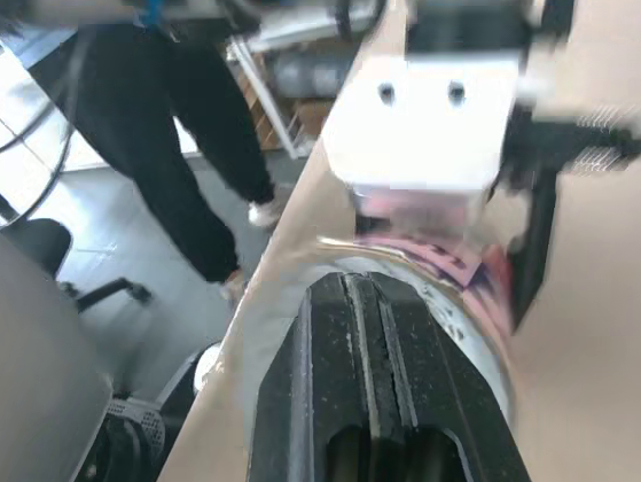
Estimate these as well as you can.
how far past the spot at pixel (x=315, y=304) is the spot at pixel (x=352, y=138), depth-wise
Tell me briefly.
0.055 metres more distance.

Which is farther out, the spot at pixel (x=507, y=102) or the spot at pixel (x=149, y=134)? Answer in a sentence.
The farther one is the spot at pixel (x=149, y=134).

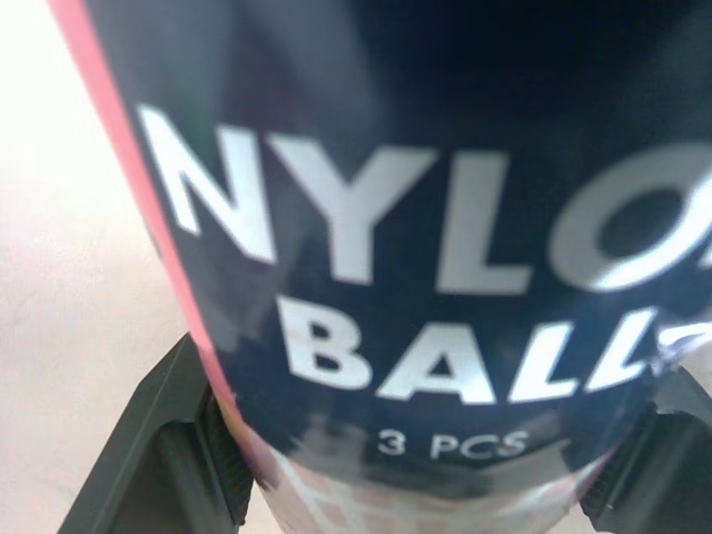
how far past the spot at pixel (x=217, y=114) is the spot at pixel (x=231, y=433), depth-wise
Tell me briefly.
0.024 metres more distance.

